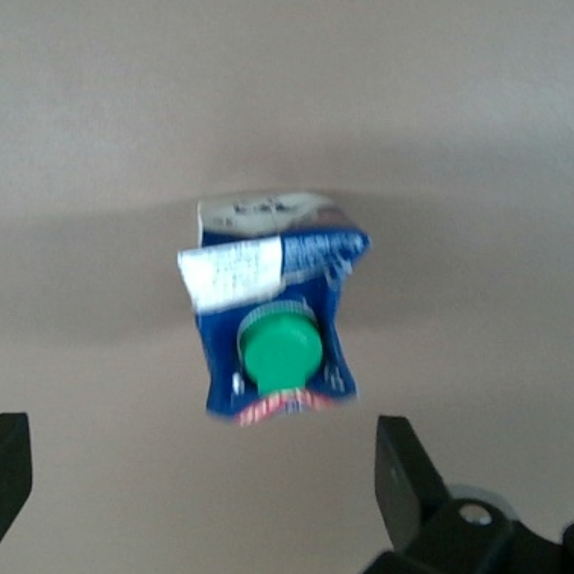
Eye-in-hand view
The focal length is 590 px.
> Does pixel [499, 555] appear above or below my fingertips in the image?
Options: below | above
below
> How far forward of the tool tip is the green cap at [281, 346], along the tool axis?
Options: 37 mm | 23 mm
37 mm
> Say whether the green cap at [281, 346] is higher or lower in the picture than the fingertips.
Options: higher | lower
higher
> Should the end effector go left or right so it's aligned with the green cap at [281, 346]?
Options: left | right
right
